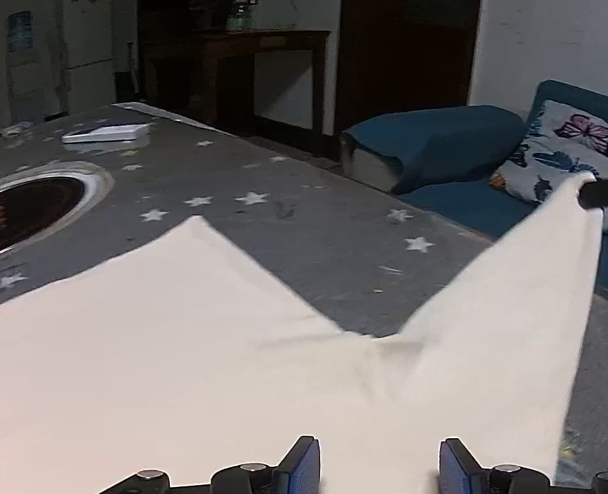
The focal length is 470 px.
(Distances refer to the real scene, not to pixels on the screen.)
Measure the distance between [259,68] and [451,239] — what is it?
2.981m

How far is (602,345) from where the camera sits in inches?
9.55

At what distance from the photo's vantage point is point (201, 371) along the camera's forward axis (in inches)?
8.84

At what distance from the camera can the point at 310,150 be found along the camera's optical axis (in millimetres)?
2897

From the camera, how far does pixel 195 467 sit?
173mm

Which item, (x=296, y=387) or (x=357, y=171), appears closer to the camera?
(x=296, y=387)

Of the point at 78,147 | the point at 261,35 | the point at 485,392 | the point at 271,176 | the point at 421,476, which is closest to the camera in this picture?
the point at 421,476

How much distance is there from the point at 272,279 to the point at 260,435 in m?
0.120

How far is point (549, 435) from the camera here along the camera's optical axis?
0.174m

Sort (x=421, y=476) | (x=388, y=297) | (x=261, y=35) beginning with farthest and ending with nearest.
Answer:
1. (x=261, y=35)
2. (x=388, y=297)
3. (x=421, y=476)

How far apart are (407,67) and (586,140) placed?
1.178 m

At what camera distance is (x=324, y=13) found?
2451 millimetres

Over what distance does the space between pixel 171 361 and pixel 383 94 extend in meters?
2.485

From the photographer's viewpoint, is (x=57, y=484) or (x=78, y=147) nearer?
(x=57, y=484)

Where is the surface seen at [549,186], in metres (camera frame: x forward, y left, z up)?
(1.254, -0.709, 0.202)

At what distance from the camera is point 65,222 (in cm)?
42.3

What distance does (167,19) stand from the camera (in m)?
4.014

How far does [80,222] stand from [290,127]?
2.671 metres

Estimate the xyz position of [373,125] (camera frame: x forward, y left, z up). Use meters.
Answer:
(1.322, -0.188, 0.352)

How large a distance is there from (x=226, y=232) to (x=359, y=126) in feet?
3.397

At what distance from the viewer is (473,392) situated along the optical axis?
0.656 ft

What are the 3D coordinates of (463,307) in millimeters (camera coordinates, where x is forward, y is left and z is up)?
(250, -88, -33)

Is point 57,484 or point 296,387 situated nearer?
point 57,484
